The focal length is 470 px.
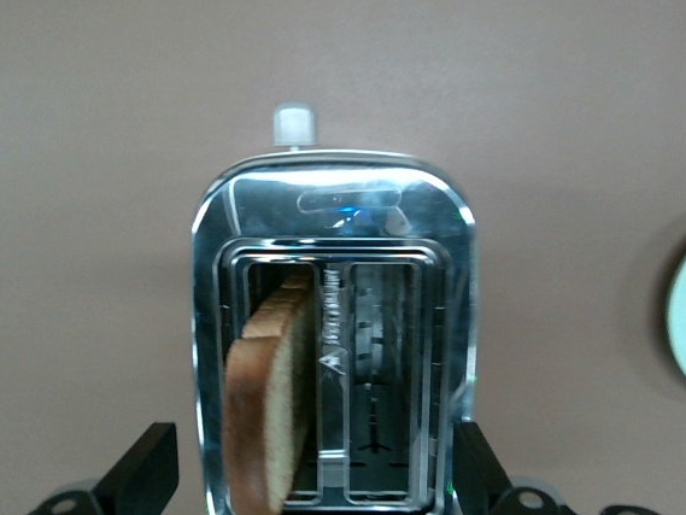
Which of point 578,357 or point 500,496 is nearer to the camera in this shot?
point 500,496

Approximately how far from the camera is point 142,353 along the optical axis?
44.3cm

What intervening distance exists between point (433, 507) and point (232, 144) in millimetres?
317

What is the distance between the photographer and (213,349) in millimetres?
248

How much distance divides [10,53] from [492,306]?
47.7 cm

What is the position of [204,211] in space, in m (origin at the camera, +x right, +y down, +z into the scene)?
(-0.070, -0.023, 0.237)

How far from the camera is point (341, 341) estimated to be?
24.7 centimetres

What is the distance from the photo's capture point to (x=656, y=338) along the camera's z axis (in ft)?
1.421

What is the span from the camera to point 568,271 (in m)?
0.423

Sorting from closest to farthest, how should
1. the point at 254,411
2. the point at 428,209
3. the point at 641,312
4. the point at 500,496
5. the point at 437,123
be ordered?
the point at 500,496 → the point at 254,411 → the point at 428,209 → the point at 437,123 → the point at 641,312

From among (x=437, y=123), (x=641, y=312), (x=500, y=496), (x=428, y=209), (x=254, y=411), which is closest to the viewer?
(x=500, y=496)

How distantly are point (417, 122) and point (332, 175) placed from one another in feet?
0.653

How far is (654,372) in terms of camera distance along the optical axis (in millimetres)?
439

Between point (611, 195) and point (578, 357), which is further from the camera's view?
point (578, 357)

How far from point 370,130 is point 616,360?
0.315 metres

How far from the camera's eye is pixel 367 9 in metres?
0.386

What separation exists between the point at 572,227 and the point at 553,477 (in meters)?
0.249

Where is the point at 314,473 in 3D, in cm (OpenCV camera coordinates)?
(-1.7, 12.3, 26.7)

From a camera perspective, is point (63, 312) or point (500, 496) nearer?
point (500, 496)

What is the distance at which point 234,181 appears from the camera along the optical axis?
0.764 ft

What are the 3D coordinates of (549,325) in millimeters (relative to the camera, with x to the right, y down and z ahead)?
(192, 63, 433)

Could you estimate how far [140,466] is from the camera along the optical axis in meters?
0.123

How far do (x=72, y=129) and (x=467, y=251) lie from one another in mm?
360
